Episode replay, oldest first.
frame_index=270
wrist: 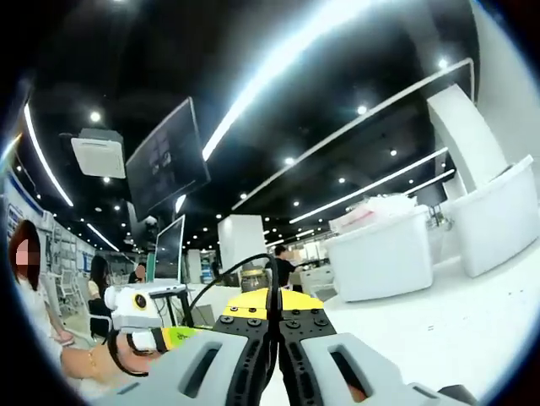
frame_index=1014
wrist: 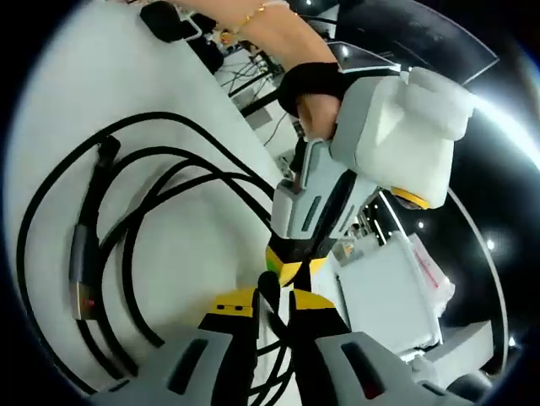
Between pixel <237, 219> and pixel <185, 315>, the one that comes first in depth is pixel <185, 315>.
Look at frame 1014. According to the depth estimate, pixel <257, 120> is 5.6 ft from the camera.
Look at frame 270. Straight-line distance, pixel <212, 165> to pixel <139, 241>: 7.7 ft.
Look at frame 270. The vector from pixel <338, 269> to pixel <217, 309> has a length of 5.5 ft.
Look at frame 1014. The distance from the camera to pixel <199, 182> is 0.4 ft.
